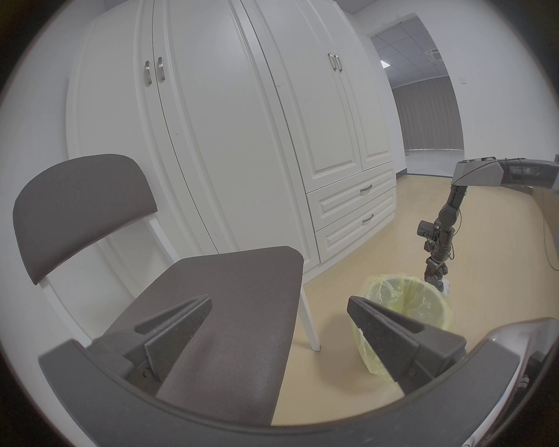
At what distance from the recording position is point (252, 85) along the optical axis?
0.412m

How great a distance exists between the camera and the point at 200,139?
40.1 cm

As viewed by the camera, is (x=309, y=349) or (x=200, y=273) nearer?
(x=200, y=273)

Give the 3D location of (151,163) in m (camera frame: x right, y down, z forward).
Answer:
(-0.387, -0.182, 0.355)

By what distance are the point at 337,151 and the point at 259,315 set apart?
70.6 centimetres

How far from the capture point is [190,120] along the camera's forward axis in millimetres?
372

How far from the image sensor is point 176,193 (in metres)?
0.412

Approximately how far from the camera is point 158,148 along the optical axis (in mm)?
353

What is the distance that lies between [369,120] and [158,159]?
101.5cm

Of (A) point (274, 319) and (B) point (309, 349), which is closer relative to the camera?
(A) point (274, 319)

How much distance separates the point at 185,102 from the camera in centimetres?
34.6

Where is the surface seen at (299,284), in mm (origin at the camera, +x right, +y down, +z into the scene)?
(30, 88, 210)

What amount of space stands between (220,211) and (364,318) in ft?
1.613

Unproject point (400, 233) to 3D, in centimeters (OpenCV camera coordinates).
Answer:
(80.7, 6.5, 83.2)

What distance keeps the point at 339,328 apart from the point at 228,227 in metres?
0.561

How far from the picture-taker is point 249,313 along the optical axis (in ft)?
0.553

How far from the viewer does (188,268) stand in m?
0.323

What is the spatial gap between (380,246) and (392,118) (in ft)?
6.871

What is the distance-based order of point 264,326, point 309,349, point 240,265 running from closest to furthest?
1. point 264,326
2. point 240,265
3. point 309,349

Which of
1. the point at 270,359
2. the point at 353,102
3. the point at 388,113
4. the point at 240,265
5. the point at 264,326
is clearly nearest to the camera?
the point at 270,359

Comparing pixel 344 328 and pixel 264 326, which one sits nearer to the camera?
pixel 264 326

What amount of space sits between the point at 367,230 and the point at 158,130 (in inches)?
43.44

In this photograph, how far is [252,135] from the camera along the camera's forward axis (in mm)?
465
